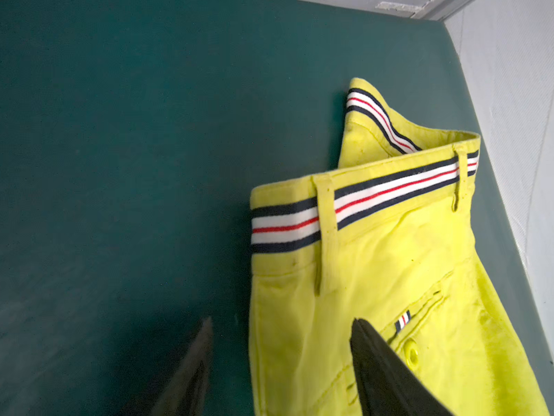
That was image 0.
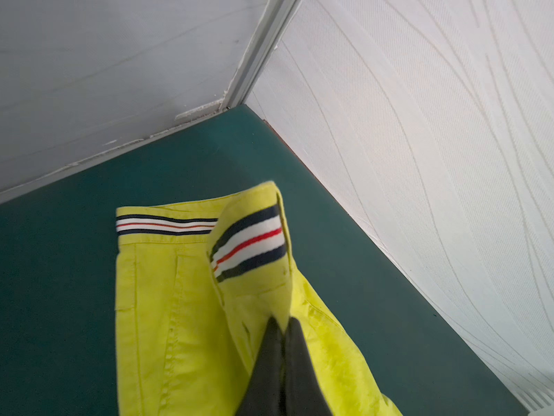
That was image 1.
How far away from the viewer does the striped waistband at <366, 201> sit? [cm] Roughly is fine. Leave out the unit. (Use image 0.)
13

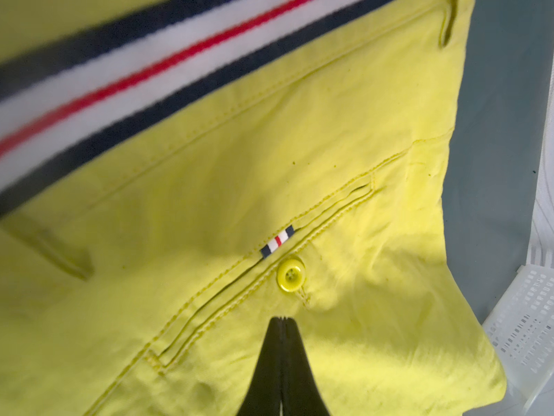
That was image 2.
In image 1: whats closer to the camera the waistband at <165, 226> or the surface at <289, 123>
waistband at <165, 226>

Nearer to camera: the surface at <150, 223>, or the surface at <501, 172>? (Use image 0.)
surface at <150, 223>

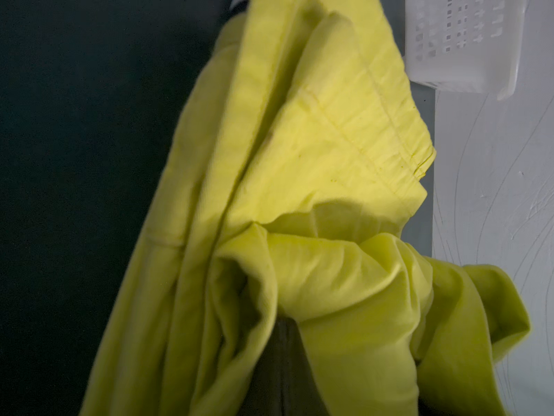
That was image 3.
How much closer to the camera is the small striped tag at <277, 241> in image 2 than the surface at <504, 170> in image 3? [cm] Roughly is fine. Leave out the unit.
39

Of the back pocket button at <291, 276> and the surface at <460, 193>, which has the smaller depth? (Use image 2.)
back pocket button at <291, 276>

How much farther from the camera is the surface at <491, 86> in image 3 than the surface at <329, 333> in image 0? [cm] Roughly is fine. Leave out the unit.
12

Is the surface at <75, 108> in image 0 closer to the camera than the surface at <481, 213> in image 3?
yes

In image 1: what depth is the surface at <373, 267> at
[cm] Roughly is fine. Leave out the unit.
44

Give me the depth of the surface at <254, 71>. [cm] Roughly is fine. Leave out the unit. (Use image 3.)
7

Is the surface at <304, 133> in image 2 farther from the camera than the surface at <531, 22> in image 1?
no

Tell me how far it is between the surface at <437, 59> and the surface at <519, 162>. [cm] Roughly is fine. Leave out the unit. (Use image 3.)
41

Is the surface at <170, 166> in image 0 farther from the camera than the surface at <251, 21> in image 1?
no

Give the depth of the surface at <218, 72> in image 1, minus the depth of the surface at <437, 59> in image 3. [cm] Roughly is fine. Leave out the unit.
14

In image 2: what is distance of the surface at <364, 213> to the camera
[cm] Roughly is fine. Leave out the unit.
13

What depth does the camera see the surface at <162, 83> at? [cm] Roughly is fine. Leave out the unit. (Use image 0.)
11

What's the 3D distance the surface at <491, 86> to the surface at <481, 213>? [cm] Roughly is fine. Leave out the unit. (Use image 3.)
44

